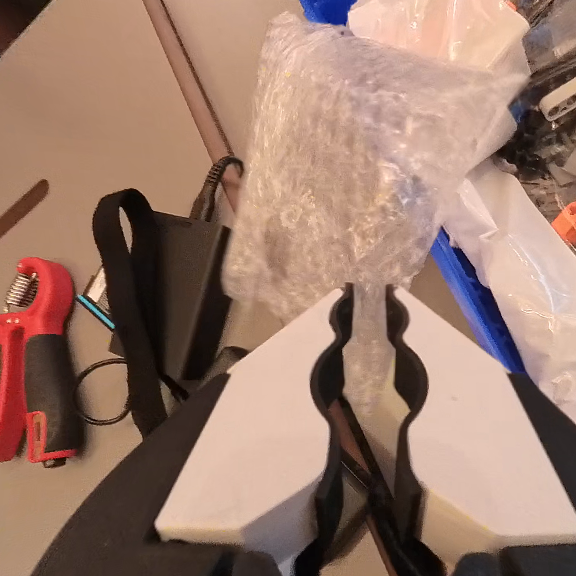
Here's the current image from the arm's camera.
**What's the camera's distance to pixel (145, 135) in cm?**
37.6

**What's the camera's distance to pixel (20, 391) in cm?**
37.2

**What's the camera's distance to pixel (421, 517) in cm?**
6.3

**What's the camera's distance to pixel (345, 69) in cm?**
16.0

